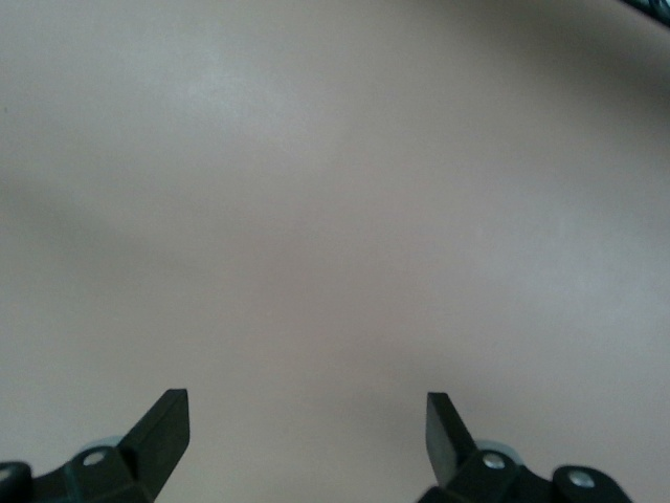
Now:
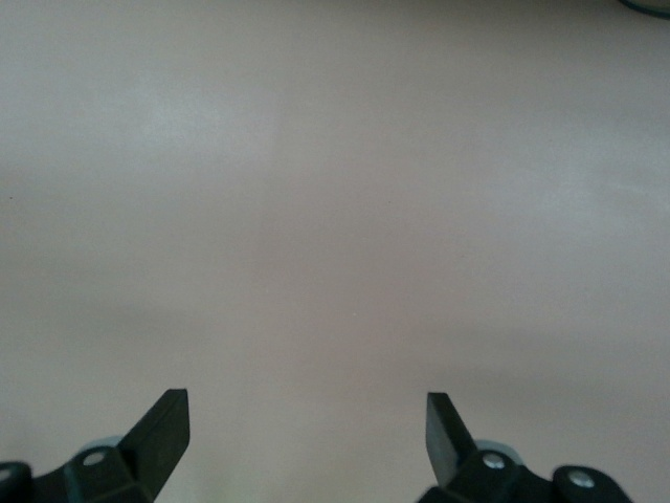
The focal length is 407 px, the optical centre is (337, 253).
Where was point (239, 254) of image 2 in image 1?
[251, 262]
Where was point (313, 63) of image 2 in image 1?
[407, 82]
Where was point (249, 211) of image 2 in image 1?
[279, 219]
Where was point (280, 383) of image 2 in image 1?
[247, 419]
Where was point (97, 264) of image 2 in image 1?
[83, 219]
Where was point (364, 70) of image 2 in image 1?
[460, 110]
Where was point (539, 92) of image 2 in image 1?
[635, 200]
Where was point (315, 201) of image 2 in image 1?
[356, 233]
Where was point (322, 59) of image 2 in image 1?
[419, 81]
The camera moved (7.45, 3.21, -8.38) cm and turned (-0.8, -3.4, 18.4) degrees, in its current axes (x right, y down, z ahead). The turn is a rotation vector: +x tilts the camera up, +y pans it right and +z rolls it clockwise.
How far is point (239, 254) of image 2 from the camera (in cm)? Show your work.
Same point in image 1: (251, 262)
Lens distortion: small
Without the rotation = (251, 262) rotated by (0.8, 3.4, -18.4) degrees = (282, 279)
Disparity in x = 282 - 239 = 43 px
Pixels from centre = 282 - 337 = -55 px
Depth = (focal length × move right - pixels from centre × move ahead) / disparity = (407 × 7.45 - (-55) × (-8.38)) / 43 = (3032.15 - 460.9) / 43 = 2571.25 / 43 = 59.8 cm
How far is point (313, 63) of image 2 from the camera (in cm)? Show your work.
Same point in image 1: (407, 82)
Lens distortion: small
Without the rotation = (407, 82) rotated by (0.8, 3.4, -18.4) degrees = (373, 57)
Disparity in x = 373 - 313 = 60 px
Pixels from centre = 373 - 337 = 36 px
Depth = (focal length × move right - pixels from centre × move ahead) / disparity = (407 × 7.45 - 36 × (-8.38)) / 60 = (3032.15 - (-301.68)) / 60 = 3333.83 / 60 = 55.6 cm
